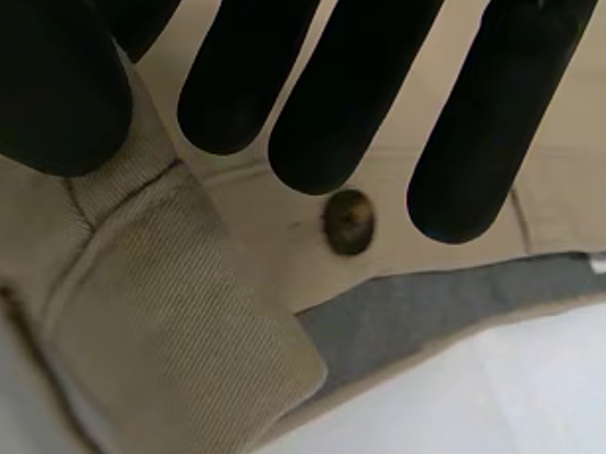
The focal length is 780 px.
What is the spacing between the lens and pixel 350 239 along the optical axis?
0.756 feet

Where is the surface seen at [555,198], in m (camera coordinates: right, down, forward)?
(0.093, -0.011, 0.301)

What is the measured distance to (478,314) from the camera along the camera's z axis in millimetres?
256

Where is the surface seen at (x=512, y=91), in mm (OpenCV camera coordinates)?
(33, -22, 128)

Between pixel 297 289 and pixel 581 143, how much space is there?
0.165m

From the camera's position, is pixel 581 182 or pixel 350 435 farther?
pixel 581 182

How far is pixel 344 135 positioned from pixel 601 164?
217 millimetres

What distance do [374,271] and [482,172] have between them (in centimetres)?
10.6

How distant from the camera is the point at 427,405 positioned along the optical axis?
23.1 cm

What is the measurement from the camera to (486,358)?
9.98 inches

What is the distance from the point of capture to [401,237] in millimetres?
245

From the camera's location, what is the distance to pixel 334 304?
22.2 centimetres

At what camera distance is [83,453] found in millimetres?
164

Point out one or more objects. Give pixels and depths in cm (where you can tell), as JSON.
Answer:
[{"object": "waistband", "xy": [182, 320]}, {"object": "button", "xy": [350, 218], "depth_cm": 23.2}]

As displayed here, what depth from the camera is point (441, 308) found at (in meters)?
0.246
